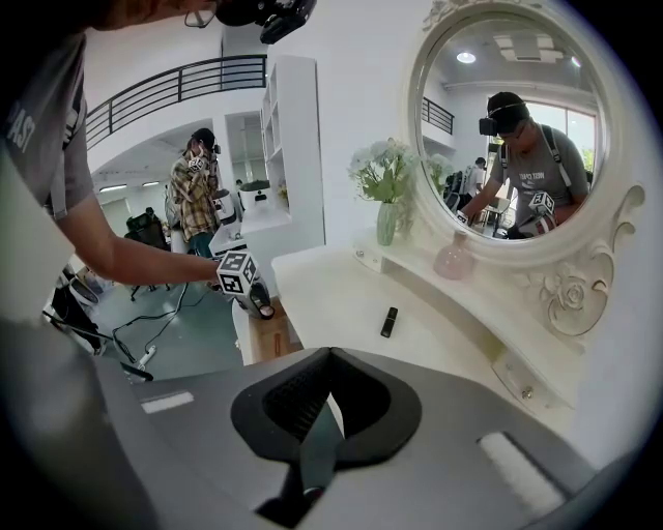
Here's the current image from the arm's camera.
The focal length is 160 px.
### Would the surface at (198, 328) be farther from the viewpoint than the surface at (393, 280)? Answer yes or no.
yes

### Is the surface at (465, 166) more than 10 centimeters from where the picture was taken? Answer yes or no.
yes

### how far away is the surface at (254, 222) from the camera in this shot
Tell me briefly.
It's roughly 122.4 centimeters from the lens.

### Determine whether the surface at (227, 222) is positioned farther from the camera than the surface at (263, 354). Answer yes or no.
yes

